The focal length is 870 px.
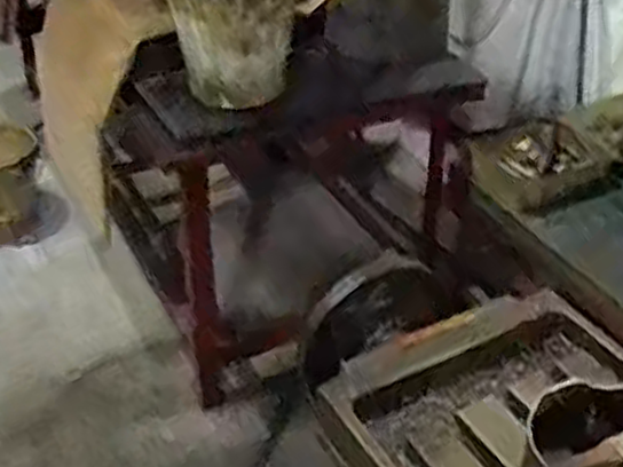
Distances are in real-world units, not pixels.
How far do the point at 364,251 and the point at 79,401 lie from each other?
1023 millimetres

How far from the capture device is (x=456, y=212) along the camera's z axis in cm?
197.8

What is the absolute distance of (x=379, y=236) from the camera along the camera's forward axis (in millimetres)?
2479

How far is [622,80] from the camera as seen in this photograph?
2.02 m

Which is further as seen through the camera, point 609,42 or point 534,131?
point 609,42

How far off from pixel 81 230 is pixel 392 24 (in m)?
0.94

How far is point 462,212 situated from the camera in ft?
6.53

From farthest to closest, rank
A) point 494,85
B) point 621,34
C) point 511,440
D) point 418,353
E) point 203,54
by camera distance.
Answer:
point 494,85, point 621,34, point 203,54, point 418,353, point 511,440

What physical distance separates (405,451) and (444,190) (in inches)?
51.69

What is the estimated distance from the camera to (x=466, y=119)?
2277 millimetres

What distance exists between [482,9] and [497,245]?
2.116ft

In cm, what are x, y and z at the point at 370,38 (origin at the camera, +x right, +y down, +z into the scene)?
(11.8, -39.2, 172.4)

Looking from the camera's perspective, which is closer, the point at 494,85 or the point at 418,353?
the point at 418,353

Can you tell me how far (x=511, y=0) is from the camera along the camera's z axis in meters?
2.17

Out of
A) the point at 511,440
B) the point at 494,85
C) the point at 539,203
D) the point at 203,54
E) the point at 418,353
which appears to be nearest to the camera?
the point at 511,440

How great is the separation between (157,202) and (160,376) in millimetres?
587

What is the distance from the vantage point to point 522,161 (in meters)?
1.70

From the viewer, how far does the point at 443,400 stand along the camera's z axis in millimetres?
702

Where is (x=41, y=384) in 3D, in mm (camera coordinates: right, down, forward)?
(-525, 293, 1792)

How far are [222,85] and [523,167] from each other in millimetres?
595

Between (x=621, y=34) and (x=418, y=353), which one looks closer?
(x=418, y=353)

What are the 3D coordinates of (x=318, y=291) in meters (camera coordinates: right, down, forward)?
(0.026, 0.175, 2.686)

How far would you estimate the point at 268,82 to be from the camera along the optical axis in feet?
4.99
